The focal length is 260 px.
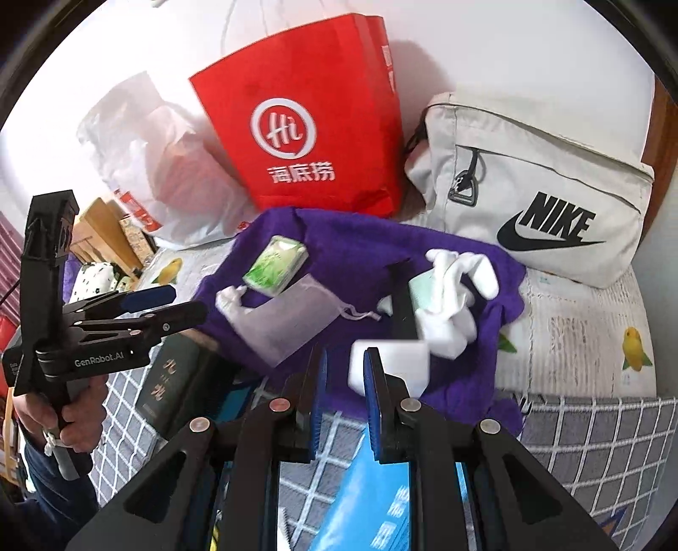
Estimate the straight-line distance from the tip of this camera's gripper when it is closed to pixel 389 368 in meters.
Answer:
0.040

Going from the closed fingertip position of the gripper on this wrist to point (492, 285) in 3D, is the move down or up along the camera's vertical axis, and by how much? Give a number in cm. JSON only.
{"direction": "up", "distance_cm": 3.9}

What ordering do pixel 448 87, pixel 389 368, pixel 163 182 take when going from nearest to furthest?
pixel 389 368 → pixel 448 87 → pixel 163 182

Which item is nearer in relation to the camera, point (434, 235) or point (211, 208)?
point (434, 235)

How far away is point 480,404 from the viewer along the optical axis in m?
0.174

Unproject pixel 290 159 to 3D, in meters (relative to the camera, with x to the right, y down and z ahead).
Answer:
(-0.068, -0.162, 0.295)

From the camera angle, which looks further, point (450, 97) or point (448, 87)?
point (448, 87)

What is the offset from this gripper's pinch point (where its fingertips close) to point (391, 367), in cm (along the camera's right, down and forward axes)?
(2.8, 1.3, 2.6)

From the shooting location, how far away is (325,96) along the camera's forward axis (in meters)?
0.213

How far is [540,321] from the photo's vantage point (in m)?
0.225

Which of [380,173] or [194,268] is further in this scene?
[194,268]

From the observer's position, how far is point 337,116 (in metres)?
0.230

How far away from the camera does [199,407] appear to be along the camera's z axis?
0.701ft

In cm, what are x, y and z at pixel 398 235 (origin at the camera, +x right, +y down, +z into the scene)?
(6.4, -6.3, 30.1)

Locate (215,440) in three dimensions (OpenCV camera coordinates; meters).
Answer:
(-0.038, 0.045, 0.061)

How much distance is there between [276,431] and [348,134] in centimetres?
27.7

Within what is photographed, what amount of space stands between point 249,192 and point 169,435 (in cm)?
35.8

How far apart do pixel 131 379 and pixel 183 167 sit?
13.26 inches

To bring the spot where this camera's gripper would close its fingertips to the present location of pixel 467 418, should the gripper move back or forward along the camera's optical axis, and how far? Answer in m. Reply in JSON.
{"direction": "forward", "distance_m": 0.043}

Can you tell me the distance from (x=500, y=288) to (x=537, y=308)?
0.070 m

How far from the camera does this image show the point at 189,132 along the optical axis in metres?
0.332

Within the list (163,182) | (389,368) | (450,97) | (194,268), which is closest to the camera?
(389,368)

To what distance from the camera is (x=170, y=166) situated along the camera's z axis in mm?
285

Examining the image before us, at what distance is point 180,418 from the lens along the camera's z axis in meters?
0.192

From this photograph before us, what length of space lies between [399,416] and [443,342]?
13.2 centimetres

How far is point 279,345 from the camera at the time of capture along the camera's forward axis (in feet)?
0.851

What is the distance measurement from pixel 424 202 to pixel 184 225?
37.8cm
